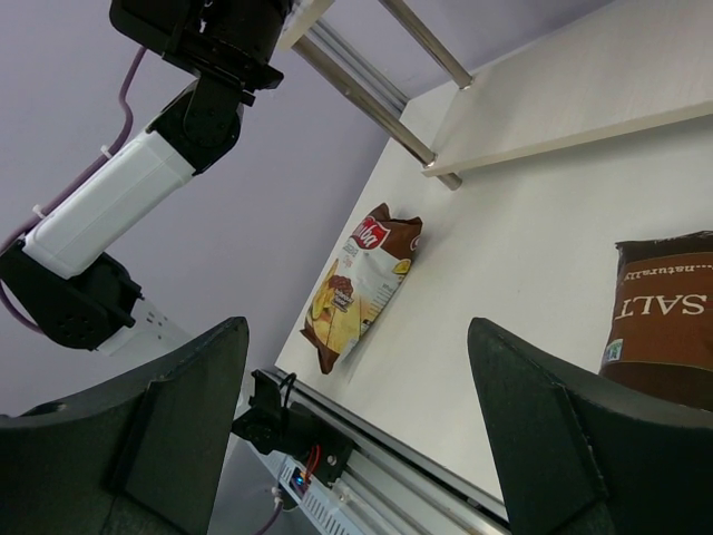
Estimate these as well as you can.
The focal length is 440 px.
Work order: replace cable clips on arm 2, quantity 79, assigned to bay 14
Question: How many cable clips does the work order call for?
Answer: 79 clips

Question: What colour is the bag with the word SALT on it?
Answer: Brown

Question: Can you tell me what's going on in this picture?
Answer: Two dark gripper fingers reach over a white surface with two snack bags on it, beside a raised shelf on metal posts and a black-and-white robot arm.

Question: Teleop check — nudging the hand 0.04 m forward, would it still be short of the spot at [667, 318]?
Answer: Yep.

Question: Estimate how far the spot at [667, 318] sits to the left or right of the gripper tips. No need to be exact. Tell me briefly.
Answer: About 0.22 m right, I think.

